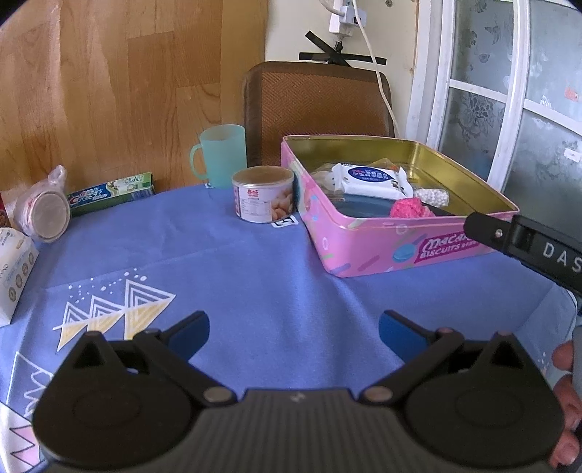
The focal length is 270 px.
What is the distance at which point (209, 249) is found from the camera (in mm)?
301

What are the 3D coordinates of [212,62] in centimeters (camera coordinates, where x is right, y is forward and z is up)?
(-15.7, 39.6, 34.8)

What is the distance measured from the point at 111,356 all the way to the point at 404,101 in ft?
2.523

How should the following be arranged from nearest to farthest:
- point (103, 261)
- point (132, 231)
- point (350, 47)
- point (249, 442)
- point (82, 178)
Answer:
point (249, 442), point (103, 261), point (132, 231), point (82, 178), point (350, 47)

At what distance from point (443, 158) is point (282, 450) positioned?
537mm

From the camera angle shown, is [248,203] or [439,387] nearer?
[439,387]

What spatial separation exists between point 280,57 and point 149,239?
421mm

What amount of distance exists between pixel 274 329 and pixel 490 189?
38.6 cm

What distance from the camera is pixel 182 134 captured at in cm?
45.8

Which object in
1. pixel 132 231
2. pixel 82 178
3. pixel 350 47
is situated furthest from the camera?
pixel 350 47

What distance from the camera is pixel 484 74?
0.414m

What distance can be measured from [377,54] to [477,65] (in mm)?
251

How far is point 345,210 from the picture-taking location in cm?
31.3

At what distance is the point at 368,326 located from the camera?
22.1 cm

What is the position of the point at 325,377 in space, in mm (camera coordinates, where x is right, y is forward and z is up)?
(20, 184, -93)

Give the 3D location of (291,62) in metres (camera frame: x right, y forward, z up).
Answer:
(-0.012, 0.447, 0.374)

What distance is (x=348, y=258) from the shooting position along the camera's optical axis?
10.08 inches

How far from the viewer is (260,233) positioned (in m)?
0.329

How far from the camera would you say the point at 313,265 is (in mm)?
279

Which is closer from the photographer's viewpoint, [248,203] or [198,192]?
[248,203]

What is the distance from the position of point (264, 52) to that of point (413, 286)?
486mm

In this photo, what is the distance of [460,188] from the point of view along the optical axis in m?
0.421

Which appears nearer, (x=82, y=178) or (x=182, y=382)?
(x=182, y=382)
